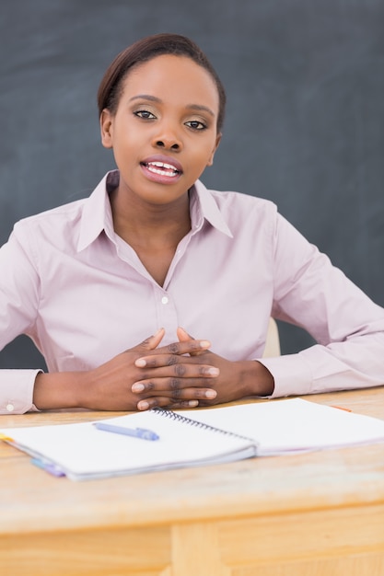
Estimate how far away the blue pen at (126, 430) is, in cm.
148.3
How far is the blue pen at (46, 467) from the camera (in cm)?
141.3
